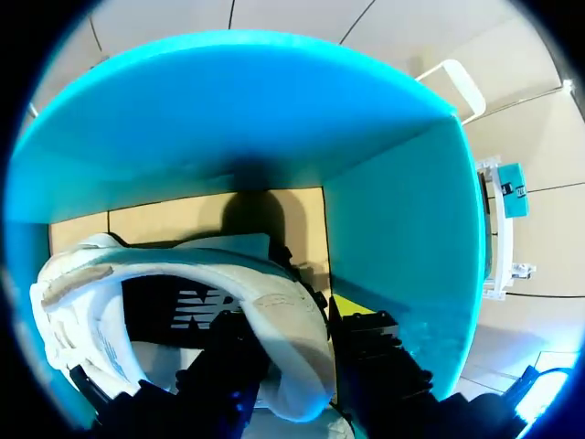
**Tell me how far into the scene pixel (295, 187) sits, measured from the camera.**
16.4 centimeters or so.

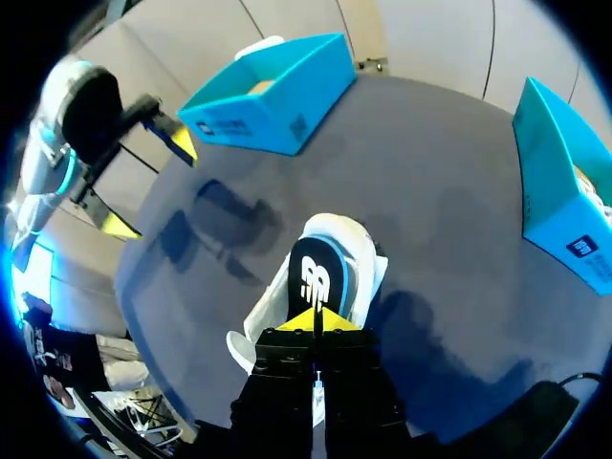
**Tell me how far into the scene pixel (292, 335) sits, measured from the camera.**
8.1 centimeters or so.

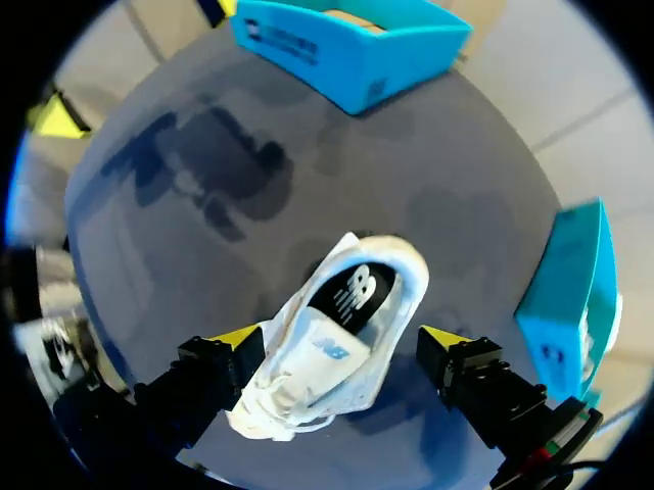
**Tell me how far into the scene pixel (424, 381) sits, measured from the camera.**
24.7 centimeters or so.

